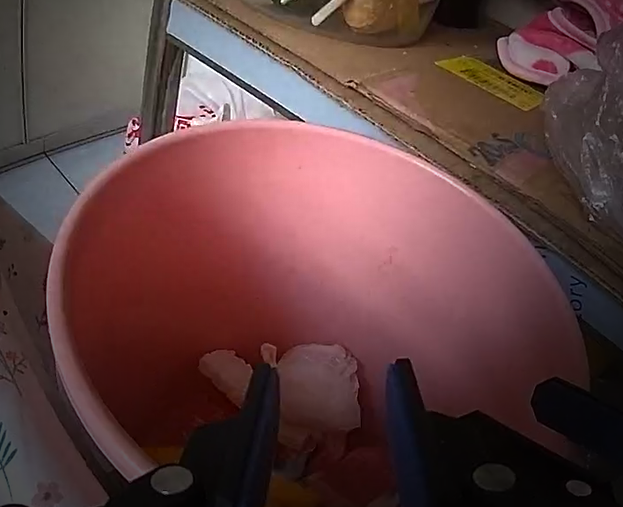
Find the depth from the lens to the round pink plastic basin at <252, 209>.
Roughly 29.8 cm from the viewpoint.
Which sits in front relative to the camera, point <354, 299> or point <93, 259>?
The closer one is point <93, 259>.
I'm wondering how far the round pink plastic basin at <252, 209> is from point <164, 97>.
The distance is about 27.9 cm.
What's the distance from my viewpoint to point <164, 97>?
Roughly 51.6 cm.
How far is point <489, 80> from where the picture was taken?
Depth: 42.5 cm.
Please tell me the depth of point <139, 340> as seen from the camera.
Somewhere near 26.0 cm.
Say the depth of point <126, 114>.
Around 108.0 cm.
